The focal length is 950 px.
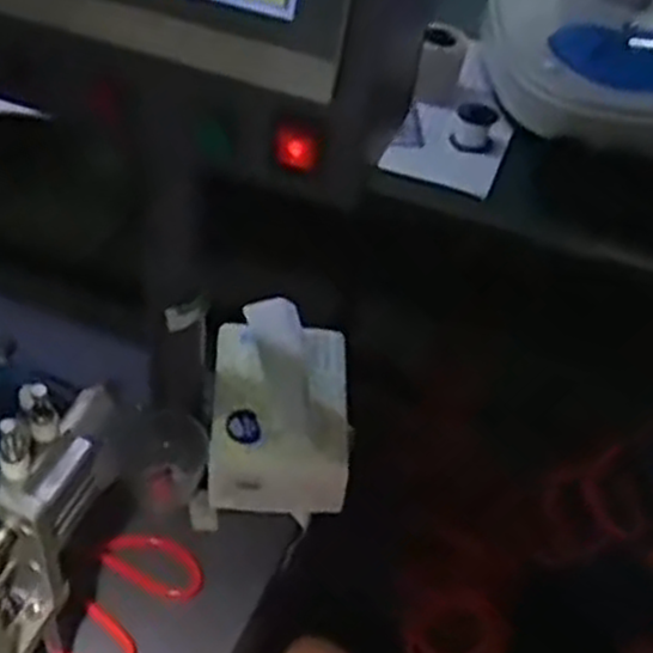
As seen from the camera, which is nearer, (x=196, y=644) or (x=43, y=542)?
(x=43, y=542)

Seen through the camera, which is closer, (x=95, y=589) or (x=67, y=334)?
(x=95, y=589)

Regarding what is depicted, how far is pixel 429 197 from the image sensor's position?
0.692 m

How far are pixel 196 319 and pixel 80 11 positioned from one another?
0.211m

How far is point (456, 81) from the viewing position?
0.792 m

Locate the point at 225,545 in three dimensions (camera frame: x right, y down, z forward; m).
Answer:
(-0.069, 0.150, 0.633)

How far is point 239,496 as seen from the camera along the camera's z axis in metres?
0.637

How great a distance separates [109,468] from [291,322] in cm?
16.3

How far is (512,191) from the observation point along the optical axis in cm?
71.0

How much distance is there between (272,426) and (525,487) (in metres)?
0.773

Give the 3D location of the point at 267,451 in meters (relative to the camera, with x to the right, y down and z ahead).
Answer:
(-0.039, 0.082, 0.616)

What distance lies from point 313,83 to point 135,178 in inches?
5.39

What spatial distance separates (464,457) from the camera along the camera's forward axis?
5.106 feet

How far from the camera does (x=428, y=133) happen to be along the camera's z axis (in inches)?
28.91

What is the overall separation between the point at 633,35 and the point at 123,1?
1.617 feet

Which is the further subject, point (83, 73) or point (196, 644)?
point (196, 644)

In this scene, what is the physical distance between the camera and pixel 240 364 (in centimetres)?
66.7

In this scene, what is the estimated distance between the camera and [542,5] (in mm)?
834

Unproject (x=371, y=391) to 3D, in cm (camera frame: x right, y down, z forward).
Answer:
(7.1, 10.9, 156.1)

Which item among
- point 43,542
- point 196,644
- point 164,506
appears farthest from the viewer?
point 164,506

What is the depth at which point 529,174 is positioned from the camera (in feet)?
2.357

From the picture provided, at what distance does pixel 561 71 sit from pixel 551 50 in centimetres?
2.5

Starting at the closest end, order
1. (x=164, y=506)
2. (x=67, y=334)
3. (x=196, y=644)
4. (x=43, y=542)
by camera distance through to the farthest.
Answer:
(x=43, y=542) < (x=196, y=644) < (x=164, y=506) < (x=67, y=334)
